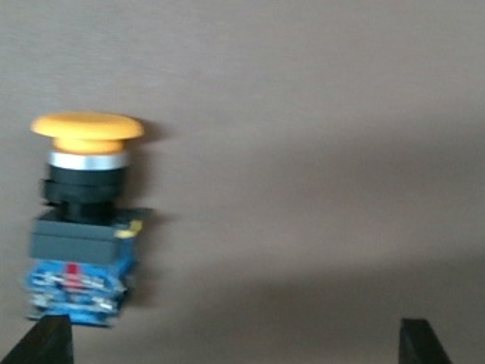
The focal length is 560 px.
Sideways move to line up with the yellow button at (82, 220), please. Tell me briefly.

Around 62 millimetres left.

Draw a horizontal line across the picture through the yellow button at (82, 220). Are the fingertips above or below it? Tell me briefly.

In the picture, the fingertips are below the yellow button at (82, 220).

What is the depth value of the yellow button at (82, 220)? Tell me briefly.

The camera is 210 millimetres from the yellow button at (82, 220).

